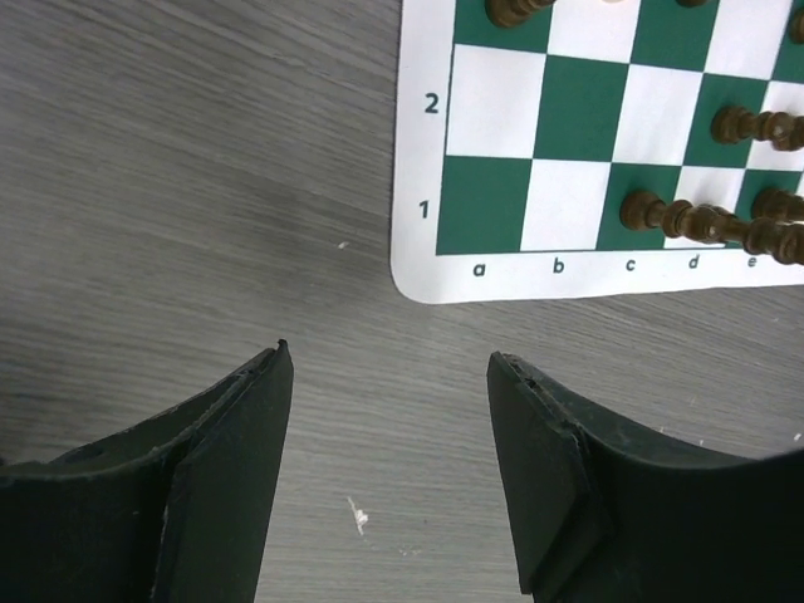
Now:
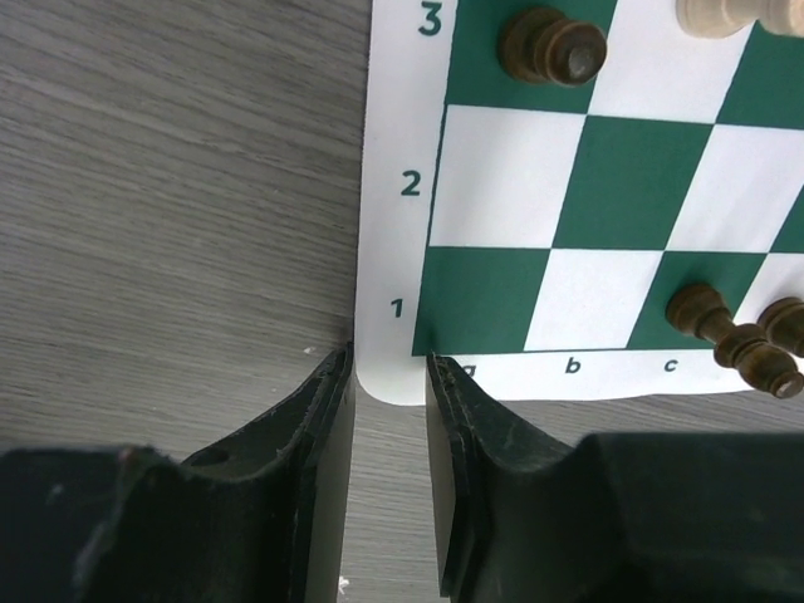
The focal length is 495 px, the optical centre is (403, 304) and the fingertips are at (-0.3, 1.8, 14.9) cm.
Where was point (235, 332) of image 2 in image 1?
[283, 225]
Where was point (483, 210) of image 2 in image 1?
[483, 127]
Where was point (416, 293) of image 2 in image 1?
[438, 196]
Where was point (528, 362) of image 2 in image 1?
[524, 262]
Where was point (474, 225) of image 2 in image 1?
[477, 139]
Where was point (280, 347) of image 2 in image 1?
[320, 241]
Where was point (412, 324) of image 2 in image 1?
[436, 225]
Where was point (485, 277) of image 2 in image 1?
[487, 182]
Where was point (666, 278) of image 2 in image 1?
[616, 185]
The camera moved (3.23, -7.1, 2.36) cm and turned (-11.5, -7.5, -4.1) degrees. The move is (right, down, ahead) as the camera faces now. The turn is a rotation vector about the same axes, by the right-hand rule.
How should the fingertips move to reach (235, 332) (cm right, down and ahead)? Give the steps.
In image 1: (283, 225)
Lens distortion: small
Corrected for the turn = (283, 225) rotated by (11.5, 7.5, 4.1) degrees = (355, 115)
Parallax in y = 115 - 332 = -217 px
Pixels from centre = 115 - 304 = -189 px
Depth = (focal length * move down - pixels from centre * move ahead) / parallax = (495 * (-7.1) - (-189) * 2.36) / (-217) = (-3514.5 - (-446.04)) / (-217) = -3068.46 / (-217) = 14.1 cm
Right of the camera = (x - centre x) * depth / focal length = (235 - 403) * 14.1 / 495 = -4.8 cm
Down from the camera = (y - centre y) * depth / focal length = (332 - 304) * 14.1 / 495 = 0.8 cm
From the fingertips = (right, down, depth) - fingertips = (-4.8, 0.8, 14.1) - (-0.3, 1.8, 14.9) = (-4.5, -1.0, -0.8) cm
Would the fingertips close on that exact spot? maybe
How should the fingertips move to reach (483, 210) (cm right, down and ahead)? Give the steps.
In image 1: (483, 127)
Lens distortion: small
Corrected for the turn = (483, 127) rotated by (11.5, 7.5, 4.1) degrees = (582, 6)
Parallax in y = 6 - 210 = -204 px
Pixels from centre = 6 - 304 = -298 px
Depth = (focal length * move down - pixels from centre * move ahead) / parallax = (495 * (-7.1) - (-298) * 2.36) / (-204) = (-3514.5 - (-703.28)) / (-204) = -2811.22 / (-204) = 13.8 cm
Right of the camera = (x - centre x) * depth / focal length = (483 - 403) * 13.8 / 495 = 2.2 cm
Down from the camera = (y - centre y) * depth / focal length = (210 - 304) * 13.8 / 495 = -2.6 cm
From the fingertips = (right, down, depth) - fingertips = (2.2, -2.6, 13.8) - (-0.3, 1.8, 14.9) = (2.5, -4.4, -1.1) cm
Would the fingertips close on that exact spot? no
